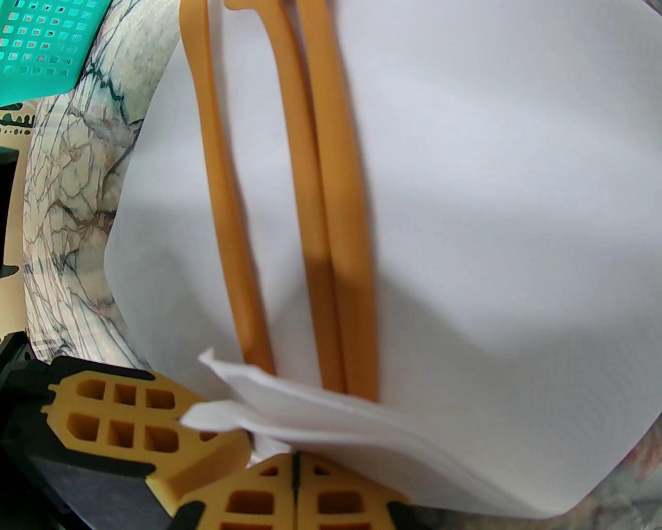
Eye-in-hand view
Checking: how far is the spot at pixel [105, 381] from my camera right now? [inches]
Roughly 4 inches from the viewpoint.

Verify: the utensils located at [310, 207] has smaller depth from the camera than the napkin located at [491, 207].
no

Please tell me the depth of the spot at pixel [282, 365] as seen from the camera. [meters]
It's about 0.09 meters away.

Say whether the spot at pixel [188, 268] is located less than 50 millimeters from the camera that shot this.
no

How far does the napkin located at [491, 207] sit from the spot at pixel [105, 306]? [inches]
About 8 inches, straight-line.

